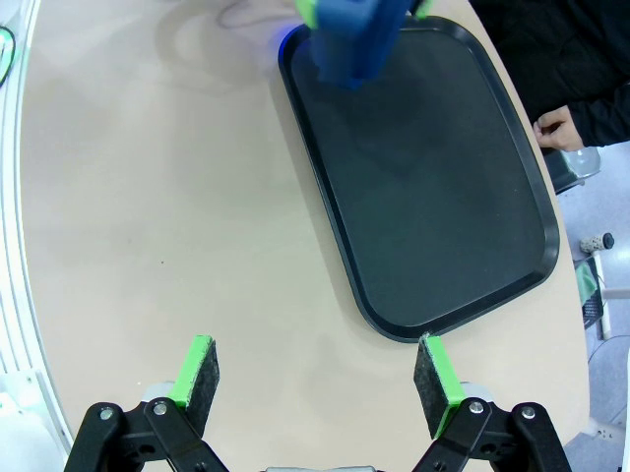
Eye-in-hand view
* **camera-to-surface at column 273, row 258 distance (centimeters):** 31.3
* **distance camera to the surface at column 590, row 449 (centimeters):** 132.1
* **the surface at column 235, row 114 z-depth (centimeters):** 32.3
